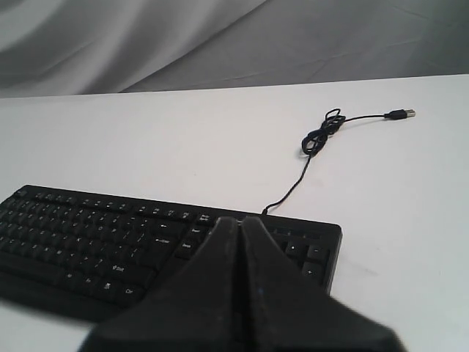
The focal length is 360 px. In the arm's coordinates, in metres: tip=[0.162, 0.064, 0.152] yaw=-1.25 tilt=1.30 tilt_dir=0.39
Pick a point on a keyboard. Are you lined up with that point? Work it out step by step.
Keyboard: at (83, 256)
Spot straight below the gripper: below the image
Error right in the image ≈ -0.185 m
Error up in the image ≈ 0.160 m
Image right, in the arm's axes = (cos(yaw), sin(yaw)) = (cos(-1.25), sin(-1.25)) = (0.315, -0.949)
Image up, in the arm's axes = (-sin(yaw), cos(yaw)) = (0.949, 0.315)
Move = error right · image right + error up · image up = -0.185 · (0.315, -0.949) + 0.160 · (0.949, 0.315) = (0.094, 0.226) m
Goal = tip + move = (0.162, 0.064) + (0.094, 0.226) = (0.256, 0.290) m
Distance to move = √(0.094² + 0.226²) = 0.245 m
Lined up (within 0.02 m)? 0.245 ≥ 0.02, so no
